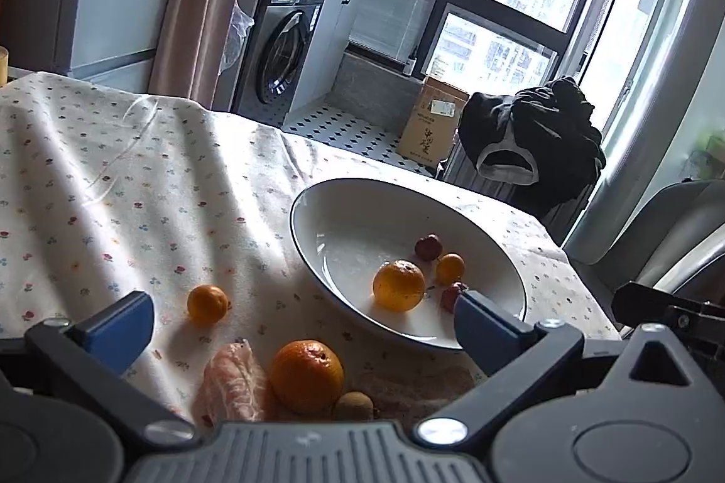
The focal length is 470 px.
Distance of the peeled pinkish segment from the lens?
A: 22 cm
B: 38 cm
A
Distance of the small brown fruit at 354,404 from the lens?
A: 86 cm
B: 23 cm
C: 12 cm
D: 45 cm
B
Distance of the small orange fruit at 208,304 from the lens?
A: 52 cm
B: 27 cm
B
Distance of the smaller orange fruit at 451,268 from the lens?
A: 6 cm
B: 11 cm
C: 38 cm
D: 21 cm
C
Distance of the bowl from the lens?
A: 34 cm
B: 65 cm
A
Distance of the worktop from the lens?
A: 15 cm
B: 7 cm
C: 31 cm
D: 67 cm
C
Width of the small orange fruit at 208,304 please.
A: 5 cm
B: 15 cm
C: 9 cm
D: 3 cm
D
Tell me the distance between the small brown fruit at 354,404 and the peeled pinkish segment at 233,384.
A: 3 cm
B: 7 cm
B
